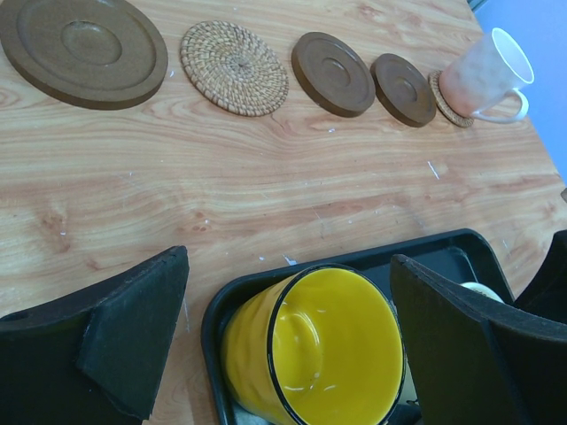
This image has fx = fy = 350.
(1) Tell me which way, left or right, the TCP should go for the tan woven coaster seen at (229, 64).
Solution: left
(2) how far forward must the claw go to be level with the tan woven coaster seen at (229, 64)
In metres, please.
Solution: around 0.232 m
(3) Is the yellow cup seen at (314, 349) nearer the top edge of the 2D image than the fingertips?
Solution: no
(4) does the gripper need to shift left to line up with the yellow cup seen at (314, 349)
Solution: no
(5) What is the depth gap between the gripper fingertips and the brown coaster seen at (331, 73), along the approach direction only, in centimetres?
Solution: around 29.4 cm
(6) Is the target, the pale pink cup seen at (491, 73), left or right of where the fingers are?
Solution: right
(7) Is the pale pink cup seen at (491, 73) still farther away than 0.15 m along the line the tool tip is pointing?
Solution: yes
